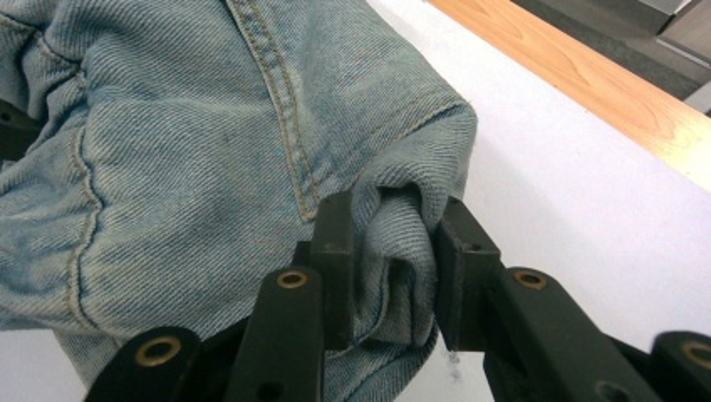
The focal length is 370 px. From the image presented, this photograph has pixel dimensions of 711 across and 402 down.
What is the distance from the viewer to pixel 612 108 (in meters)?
0.328

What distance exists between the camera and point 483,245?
0.243ft

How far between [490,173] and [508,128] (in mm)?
50

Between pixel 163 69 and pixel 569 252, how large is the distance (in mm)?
249

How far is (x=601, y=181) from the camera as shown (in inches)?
10.42

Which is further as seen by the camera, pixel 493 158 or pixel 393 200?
pixel 493 158

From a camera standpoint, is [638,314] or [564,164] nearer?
[638,314]

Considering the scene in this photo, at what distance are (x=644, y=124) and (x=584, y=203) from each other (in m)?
0.131

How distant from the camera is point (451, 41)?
35.4 centimetres

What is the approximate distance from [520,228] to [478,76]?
0.505 ft

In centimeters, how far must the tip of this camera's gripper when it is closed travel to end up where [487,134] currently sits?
21.4

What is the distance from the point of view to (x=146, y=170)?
10.1cm

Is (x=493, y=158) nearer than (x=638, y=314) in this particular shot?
No

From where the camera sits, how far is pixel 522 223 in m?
0.250

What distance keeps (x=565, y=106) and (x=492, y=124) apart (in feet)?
0.225

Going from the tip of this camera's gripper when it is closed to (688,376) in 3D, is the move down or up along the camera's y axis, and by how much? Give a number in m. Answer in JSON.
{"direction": "down", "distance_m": 0.019}

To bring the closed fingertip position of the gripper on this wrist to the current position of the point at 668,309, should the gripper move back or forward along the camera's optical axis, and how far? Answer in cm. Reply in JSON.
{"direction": "forward", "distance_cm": 10.6}

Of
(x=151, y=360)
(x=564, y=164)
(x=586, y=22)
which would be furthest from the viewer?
(x=586, y=22)

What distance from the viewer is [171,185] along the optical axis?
101 mm

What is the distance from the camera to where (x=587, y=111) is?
0.989ft

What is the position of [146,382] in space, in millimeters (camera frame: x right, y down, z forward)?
(-29, 25, 50)

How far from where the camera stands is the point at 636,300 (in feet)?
0.726

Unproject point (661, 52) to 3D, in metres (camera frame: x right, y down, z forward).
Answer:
(1.140, -0.554, 1.340)

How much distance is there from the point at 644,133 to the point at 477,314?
1.114 ft

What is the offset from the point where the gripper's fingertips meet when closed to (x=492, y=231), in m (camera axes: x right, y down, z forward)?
(0.085, 0.012, 0.135)

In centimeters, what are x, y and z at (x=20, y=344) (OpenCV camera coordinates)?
(-20.2, 8.6, 21.9)

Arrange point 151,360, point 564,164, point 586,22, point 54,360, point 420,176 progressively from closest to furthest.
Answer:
point 151,360 < point 420,176 < point 54,360 < point 564,164 < point 586,22
